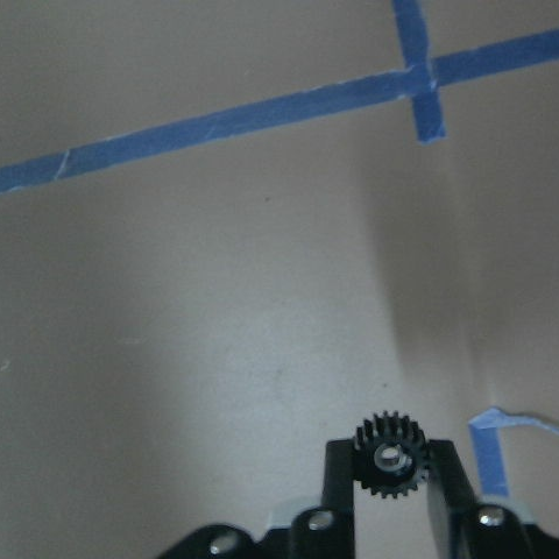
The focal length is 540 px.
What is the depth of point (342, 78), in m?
0.190
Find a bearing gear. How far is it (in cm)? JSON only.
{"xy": [391, 460], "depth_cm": 15.3}
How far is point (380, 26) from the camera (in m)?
0.186
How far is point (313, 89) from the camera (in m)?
0.192
